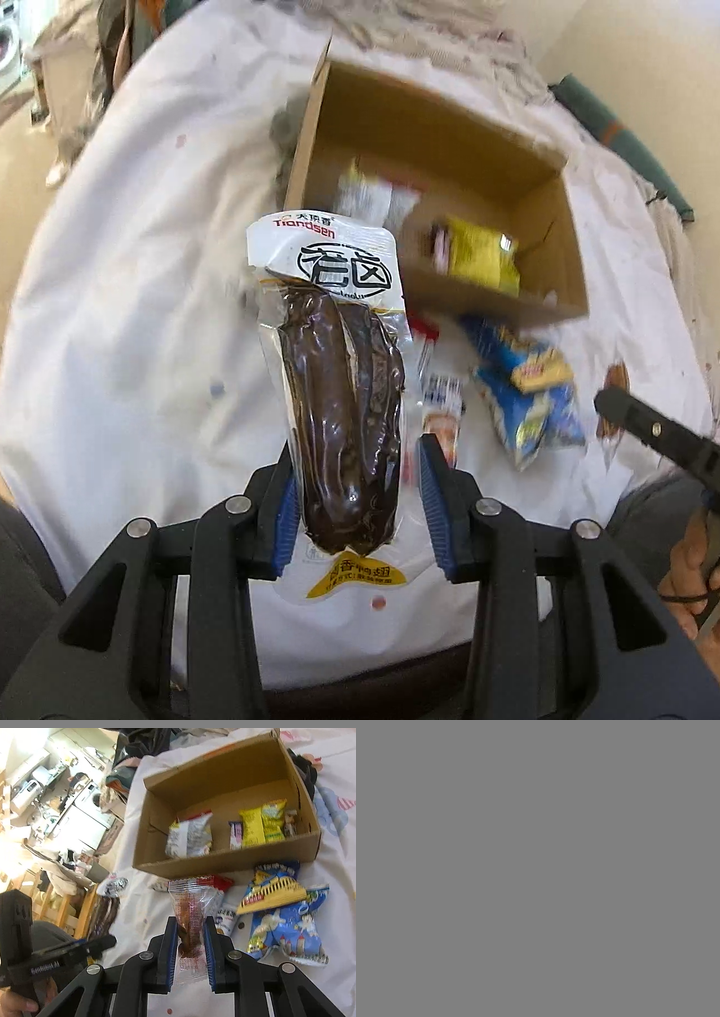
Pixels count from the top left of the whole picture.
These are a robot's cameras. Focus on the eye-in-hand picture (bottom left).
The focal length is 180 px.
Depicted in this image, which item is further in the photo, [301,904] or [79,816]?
[79,816]

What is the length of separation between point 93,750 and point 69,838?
1.793m

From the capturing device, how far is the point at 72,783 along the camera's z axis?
7.970 feet

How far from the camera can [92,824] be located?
8.354 feet

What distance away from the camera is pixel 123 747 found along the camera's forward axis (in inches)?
30.97

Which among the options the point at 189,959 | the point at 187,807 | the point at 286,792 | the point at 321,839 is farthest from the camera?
the point at 187,807

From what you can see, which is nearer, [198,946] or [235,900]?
[198,946]

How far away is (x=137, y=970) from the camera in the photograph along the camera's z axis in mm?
65

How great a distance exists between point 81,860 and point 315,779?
96.71 inches

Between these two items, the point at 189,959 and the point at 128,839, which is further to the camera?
the point at 128,839

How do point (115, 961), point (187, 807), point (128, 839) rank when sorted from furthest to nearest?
point (128, 839), point (187, 807), point (115, 961)

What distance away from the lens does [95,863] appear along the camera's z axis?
1.725 meters

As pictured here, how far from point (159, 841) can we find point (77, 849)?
2.437m

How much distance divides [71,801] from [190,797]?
2803 millimetres

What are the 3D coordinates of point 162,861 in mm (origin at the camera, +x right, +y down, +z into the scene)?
(-32, -23, 351)

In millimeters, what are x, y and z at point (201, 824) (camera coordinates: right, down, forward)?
(41, -84, 299)

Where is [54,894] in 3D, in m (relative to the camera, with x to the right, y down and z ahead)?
(-1.374, 0.230, 1.588)

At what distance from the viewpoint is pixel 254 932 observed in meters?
0.166

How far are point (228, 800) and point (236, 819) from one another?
5.3 cm

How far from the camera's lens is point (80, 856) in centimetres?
214.6

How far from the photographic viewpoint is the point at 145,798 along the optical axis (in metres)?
0.336

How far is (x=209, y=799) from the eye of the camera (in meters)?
0.359

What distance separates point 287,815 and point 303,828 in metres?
0.034
